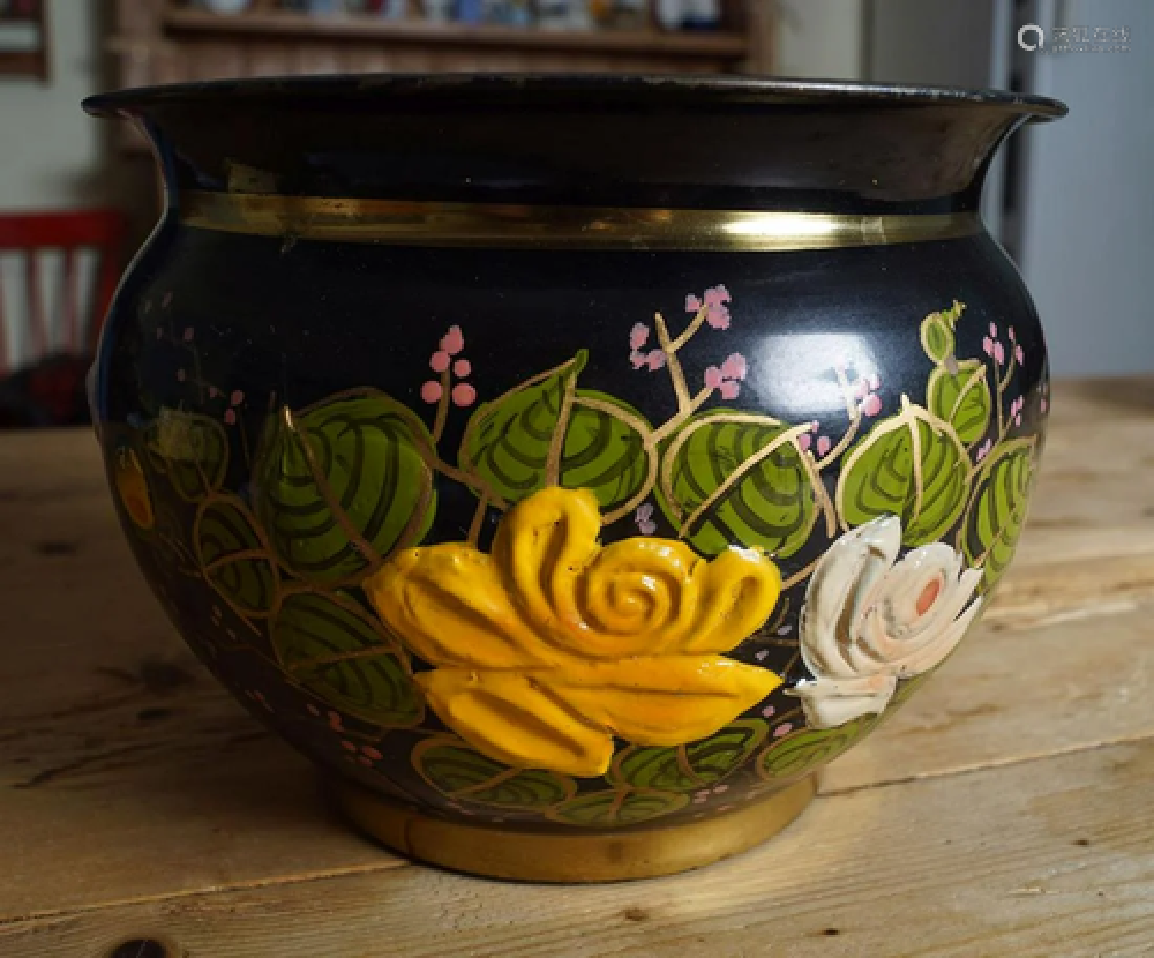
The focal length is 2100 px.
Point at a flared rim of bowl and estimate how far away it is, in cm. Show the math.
Location: (568, 88)
Opposite edges: (84, 102), (1067, 109)
Apparent size = sqrt((1067 - 84)**2 + (109 - 102)**2) = 983 px
True size ~ 23.0 cm
Depth = focal length * true size / apparent size = 2100 * 23.0 / 983 = 49.1 cm
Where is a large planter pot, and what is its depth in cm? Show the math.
Location: (573, 437)
Opposite edges: (102, 430), (1037, 444)
Apparent size = sqrt((1037 - 102)**2 + (444 - 430)**2) = 935 px
True size ~ 23.5 cm
Depth = focal length * true size / apparent size = 2100 * 23.5 / 935 = 52.8 cm
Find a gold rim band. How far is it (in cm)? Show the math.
Location: (552, 225)
Opposite edges: (185, 218), (975, 231)
Apparent size = sqrt((975 - 185)**2 + (231 - 218)**2) = 790 px
True size ~ 19.7 cm
Depth = focal length * true size / apparent size = 2100 * 19.7 / 790 = 52.4 cm
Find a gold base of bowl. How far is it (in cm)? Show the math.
Location: (571, 846)
Opposite edges: (358, 827), (811, 799)
Apparent size = sqrt((811 - 358)**2 + (827 - 799)**2) = 454 px
True size ~ 13.2 cm
Depth = focal length * true size / apparent size = 2100 * 13.2 / 454 = 61.1 cm
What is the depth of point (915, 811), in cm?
66.0
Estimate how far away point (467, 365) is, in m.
0.510
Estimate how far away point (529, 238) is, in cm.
51.8
